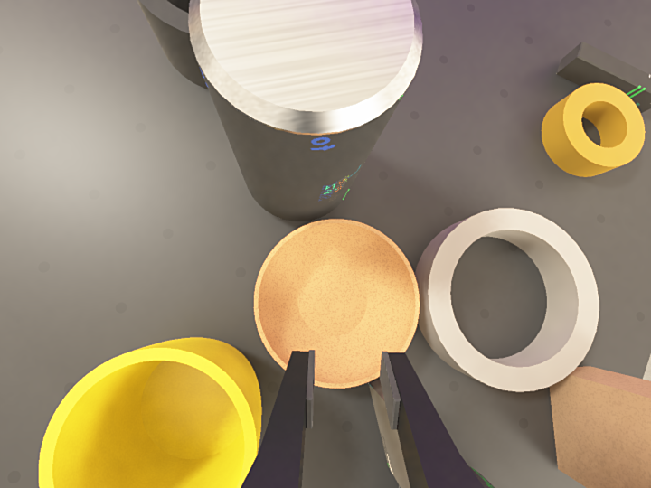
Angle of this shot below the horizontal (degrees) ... 80
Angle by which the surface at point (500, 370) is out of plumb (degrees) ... 89
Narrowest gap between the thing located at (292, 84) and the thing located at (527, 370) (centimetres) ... 6
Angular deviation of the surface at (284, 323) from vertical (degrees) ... 52
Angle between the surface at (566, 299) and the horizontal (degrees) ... 90
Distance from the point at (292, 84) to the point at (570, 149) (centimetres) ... 21
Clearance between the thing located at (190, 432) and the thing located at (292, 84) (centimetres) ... 7
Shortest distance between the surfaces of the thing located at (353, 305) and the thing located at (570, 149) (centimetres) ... 13
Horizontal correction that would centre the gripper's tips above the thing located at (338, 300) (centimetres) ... 2
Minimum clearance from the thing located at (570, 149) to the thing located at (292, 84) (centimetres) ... 14
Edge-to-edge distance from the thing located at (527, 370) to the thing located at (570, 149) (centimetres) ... 5
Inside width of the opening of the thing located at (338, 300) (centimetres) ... 8
